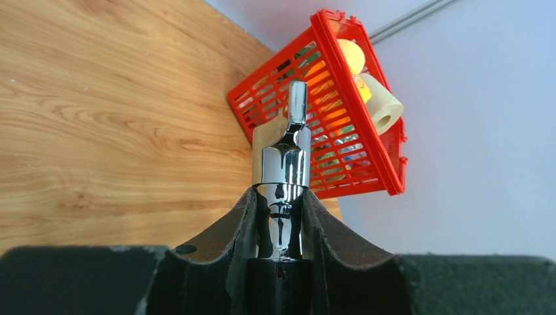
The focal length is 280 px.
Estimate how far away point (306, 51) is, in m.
0.446
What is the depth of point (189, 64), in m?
0.495
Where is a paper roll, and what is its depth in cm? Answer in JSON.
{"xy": [385, 107], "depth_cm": 57.8}
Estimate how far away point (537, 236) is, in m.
0.655
